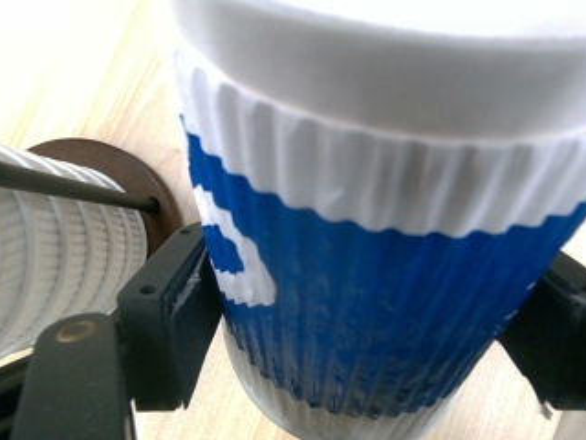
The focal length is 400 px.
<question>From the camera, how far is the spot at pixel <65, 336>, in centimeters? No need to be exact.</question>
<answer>7 centimeters.</answer>
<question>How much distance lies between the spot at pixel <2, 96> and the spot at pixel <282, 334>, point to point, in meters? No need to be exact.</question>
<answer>0.23 meters.</answer>
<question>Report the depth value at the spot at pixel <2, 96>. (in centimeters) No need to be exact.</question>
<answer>22 centimeters.</answer>
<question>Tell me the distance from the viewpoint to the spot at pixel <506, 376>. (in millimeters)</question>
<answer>201 millimeters.</answer>
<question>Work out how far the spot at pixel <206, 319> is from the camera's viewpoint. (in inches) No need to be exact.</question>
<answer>3 inches.</answer>
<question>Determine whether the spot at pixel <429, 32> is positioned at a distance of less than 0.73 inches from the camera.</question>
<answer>No.</answer>
